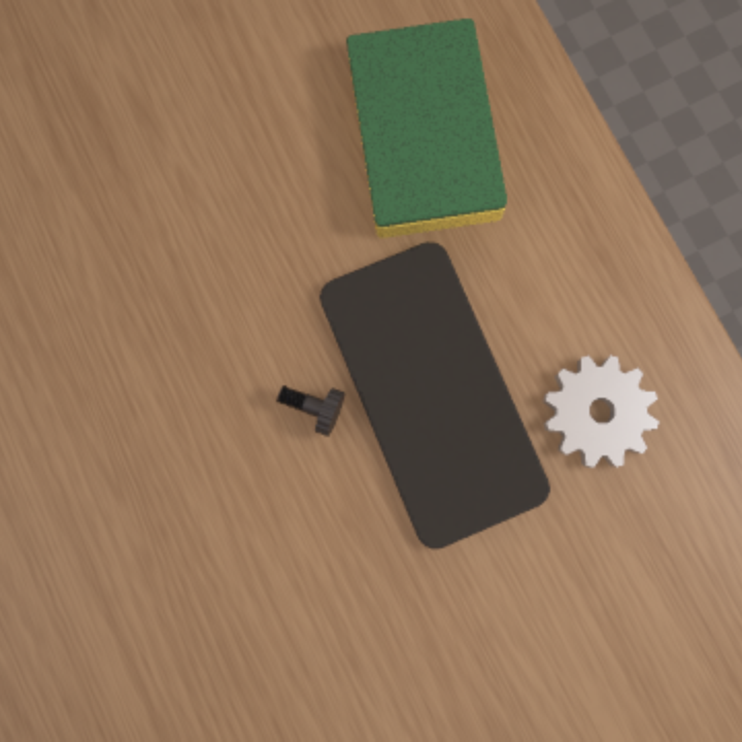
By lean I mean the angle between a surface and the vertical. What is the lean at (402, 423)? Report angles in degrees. 90°
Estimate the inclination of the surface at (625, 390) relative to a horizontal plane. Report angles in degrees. 0°
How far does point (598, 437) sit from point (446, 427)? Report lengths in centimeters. 7.7 cm
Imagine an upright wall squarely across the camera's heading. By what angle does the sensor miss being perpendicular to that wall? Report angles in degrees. 9°
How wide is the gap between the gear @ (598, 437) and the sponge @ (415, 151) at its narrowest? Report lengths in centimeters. 8.7 cm
